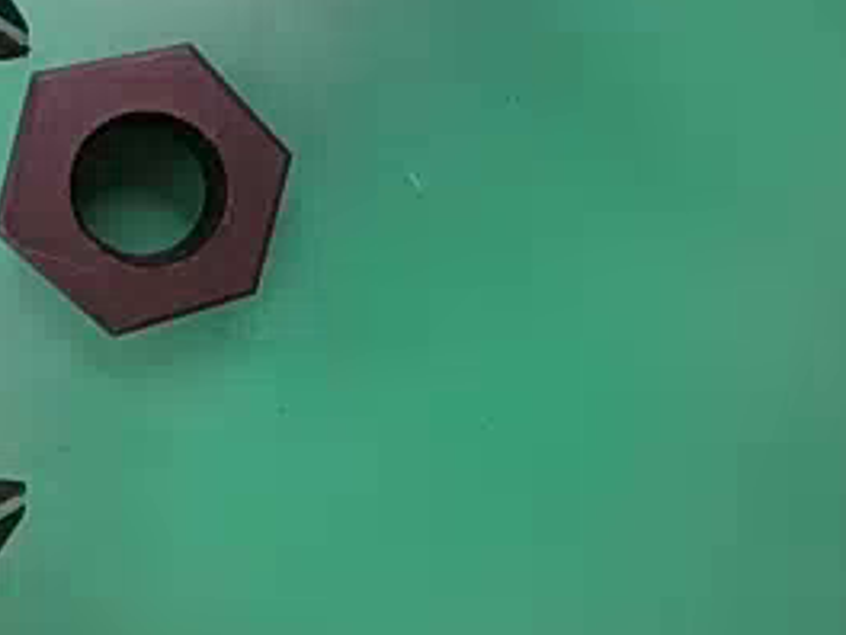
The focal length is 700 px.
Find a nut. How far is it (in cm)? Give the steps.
Location: (132, 290)
Endpoints: (108, 328), (179, 45)
Span in pixels = √((179 - 108)² + (328 - 45)²) = 292 px
Actual span ≈ 9.7 cm
Depth = focal length · actual span / span in pixels = 700 · 9.7 / 292 = 23.3 cm
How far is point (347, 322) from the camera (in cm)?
31.6
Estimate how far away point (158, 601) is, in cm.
29.9
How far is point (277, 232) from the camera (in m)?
0.30
